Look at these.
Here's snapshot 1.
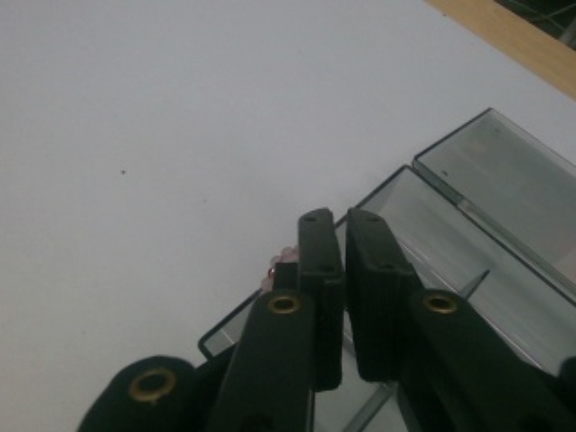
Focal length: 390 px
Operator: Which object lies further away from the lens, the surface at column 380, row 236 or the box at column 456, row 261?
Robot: the box at column 456, row 261
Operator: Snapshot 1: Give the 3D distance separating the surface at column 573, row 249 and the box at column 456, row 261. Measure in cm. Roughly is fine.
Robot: about 8 cm
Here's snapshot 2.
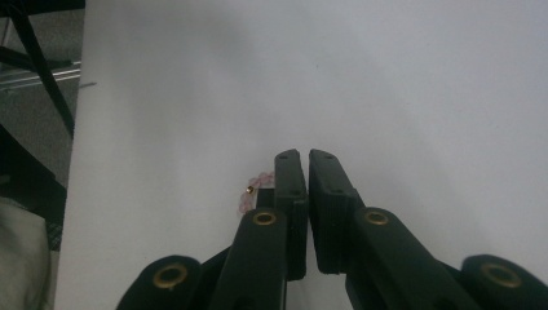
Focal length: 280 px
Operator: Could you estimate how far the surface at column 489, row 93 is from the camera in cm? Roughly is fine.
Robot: about 15 cm
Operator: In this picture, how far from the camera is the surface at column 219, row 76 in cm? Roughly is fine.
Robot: about 15 cm
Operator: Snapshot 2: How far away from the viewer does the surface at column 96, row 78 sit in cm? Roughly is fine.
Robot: about 15 cm
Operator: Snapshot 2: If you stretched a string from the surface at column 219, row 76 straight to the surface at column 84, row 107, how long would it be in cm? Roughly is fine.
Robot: about 7 cm
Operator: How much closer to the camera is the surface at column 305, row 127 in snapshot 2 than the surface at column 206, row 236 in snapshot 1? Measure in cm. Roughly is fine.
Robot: 7 cm
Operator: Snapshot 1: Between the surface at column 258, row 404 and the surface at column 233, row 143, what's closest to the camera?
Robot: the surface at column 258, row 404
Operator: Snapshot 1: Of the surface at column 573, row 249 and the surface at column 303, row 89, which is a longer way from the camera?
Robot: the surface at column 303, row 89
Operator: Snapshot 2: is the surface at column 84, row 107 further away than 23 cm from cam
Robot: no
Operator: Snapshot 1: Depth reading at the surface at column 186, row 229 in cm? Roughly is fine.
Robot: about 21 cm
